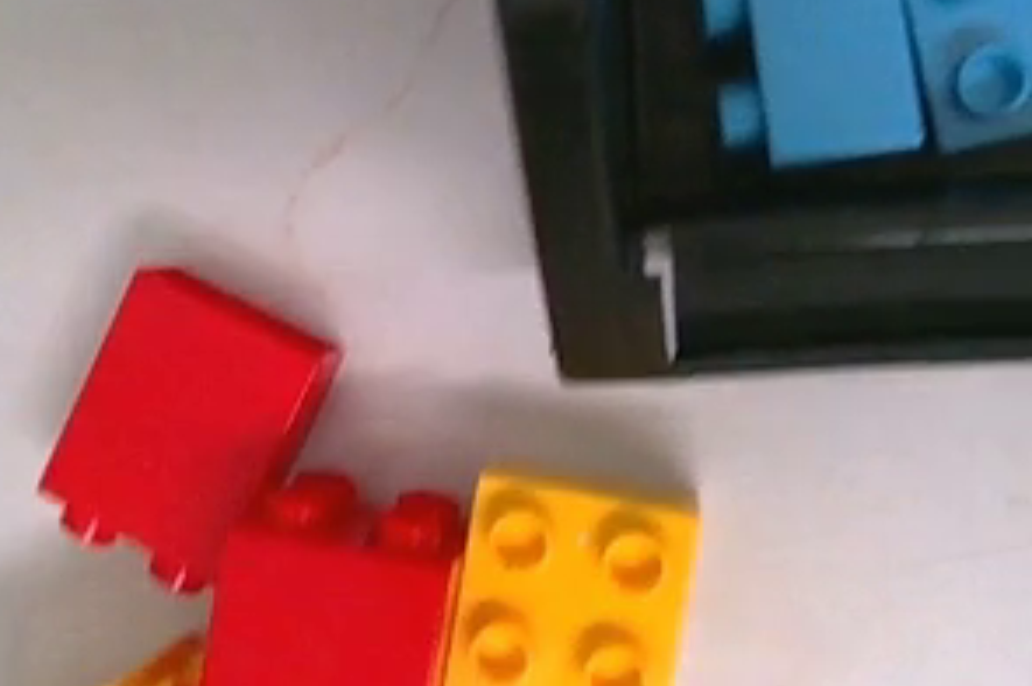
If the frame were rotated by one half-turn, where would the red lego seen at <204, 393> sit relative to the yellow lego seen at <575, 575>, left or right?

Right

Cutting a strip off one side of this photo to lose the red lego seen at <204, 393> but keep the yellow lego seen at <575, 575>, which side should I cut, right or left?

Left

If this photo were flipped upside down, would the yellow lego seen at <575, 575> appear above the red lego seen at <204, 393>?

Yes

